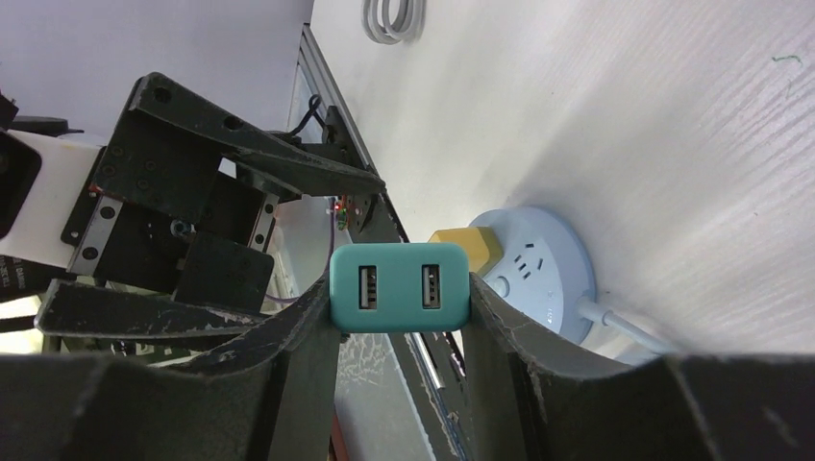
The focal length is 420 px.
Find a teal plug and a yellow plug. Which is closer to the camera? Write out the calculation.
Teal plug: pixel (400, 282), depth ≈ 11.7 cm
Yellow plug: pixel (477, 239), depth ≈ 27.5 cm
Depths: 11.7 < 27.5
Closer to the camera: teal plug
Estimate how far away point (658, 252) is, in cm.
21.8
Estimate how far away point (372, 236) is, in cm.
53.1
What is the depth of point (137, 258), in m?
0.203
